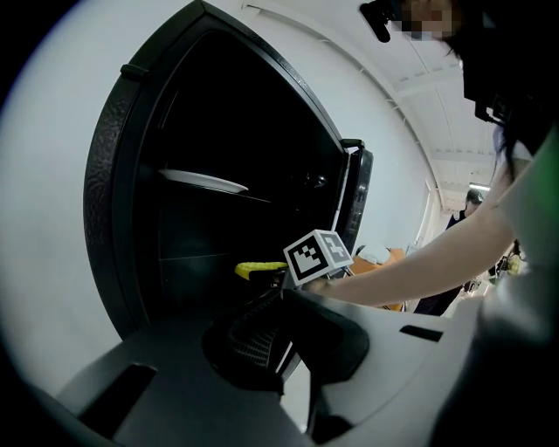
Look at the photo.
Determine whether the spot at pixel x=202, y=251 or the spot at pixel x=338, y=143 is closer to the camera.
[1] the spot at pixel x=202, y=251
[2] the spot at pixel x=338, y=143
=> 2
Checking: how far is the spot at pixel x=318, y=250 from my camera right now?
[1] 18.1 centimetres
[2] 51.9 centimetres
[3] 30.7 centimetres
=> 1
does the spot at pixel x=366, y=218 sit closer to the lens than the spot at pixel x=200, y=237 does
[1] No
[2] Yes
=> 1
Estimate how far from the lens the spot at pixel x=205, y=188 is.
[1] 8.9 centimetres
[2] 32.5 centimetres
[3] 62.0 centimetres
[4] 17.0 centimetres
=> 4
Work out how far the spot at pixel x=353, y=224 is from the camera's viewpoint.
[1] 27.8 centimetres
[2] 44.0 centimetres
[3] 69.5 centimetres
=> 1
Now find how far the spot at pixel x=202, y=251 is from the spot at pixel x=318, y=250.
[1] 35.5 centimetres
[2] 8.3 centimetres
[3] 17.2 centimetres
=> 1
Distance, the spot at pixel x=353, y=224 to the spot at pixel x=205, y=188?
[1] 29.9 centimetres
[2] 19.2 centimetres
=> 1
